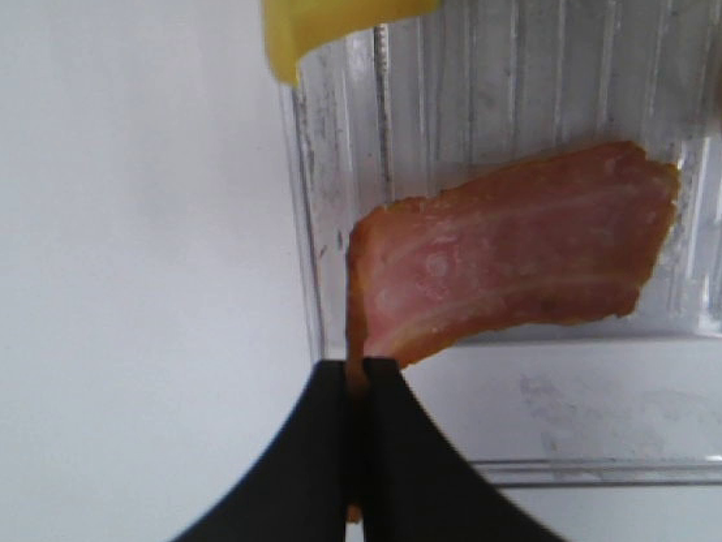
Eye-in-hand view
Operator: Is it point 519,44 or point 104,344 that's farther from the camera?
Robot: Point 104,344, I'd say.
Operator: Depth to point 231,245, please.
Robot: Roughly 18.0cm from the viewpoint.
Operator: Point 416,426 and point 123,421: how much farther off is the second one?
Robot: Depth difference is 11.4cm.
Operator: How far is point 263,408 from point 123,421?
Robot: approx 4.6cm
